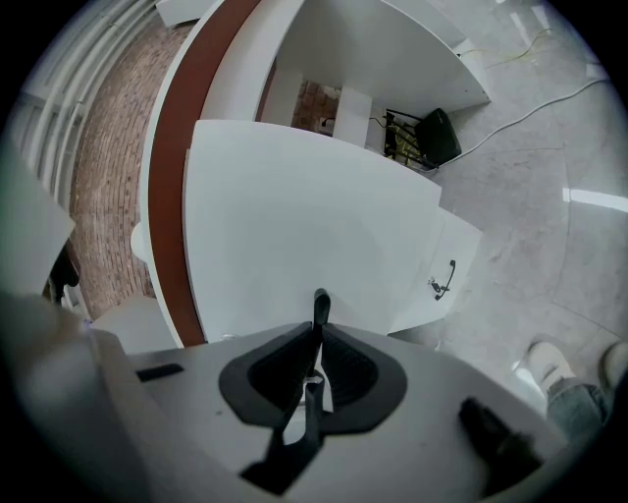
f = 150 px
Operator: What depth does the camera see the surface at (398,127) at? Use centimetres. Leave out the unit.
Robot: 54.4
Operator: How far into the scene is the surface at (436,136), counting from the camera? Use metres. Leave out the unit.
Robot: 0.438
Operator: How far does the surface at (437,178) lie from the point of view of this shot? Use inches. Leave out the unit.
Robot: 19.4
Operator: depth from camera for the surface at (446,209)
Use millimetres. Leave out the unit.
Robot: 455
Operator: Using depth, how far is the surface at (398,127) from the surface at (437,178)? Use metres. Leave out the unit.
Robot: 0.323
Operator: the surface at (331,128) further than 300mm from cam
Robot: Yes.
